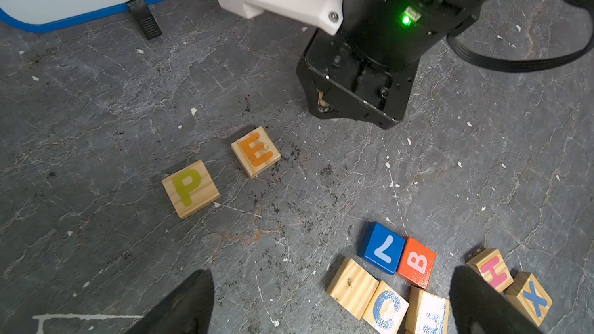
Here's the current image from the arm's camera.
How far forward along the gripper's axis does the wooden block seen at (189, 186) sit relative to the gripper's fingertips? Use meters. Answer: 0.100 meters
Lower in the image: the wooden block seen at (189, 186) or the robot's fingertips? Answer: the robot's fingertips
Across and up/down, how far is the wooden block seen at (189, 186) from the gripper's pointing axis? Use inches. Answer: left 4.1 inches / down 1.4 inches
